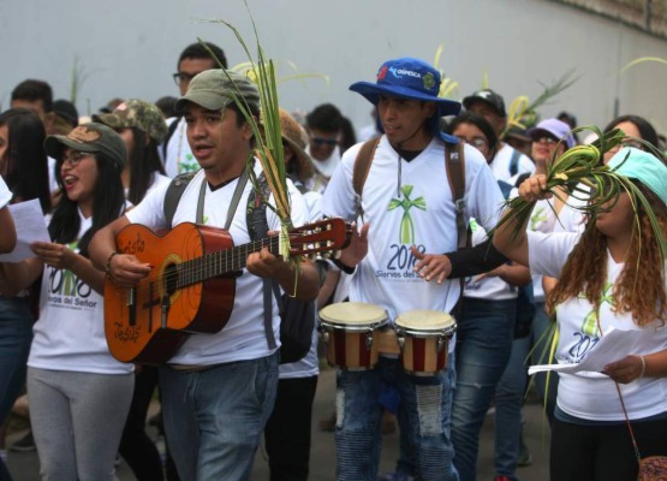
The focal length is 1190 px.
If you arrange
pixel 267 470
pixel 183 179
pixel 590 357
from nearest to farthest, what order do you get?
pixel 590 357, pixel 183 179, pixel 267 470

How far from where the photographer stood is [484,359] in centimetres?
621

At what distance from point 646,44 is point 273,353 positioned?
49.2 ft

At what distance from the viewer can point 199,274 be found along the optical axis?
15.0 ft

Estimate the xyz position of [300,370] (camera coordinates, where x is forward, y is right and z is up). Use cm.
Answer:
(601, -16, -66)

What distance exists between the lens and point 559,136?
8211 millimetres

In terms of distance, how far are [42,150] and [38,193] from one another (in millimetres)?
217

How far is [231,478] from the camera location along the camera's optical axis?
467cm

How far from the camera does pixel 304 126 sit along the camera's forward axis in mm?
10586

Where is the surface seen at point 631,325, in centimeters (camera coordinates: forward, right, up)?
(452, 113, -32)

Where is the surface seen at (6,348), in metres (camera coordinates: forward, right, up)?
(5.55, -1.53, -0.50)

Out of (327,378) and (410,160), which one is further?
(327,378)

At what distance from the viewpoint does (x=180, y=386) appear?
4871 millimetres

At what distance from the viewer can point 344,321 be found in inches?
204

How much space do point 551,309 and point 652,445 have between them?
67 cm

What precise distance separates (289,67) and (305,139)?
5.90 m

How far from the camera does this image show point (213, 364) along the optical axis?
4727mm

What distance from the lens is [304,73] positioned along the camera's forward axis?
12.8 m

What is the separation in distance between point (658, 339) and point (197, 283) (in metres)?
1.79

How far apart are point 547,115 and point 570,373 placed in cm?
1286

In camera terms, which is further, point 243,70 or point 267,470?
point 243,70

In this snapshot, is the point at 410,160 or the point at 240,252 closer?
the point at 240,252

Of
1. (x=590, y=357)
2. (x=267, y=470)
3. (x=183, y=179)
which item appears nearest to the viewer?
(x=590, y=357)
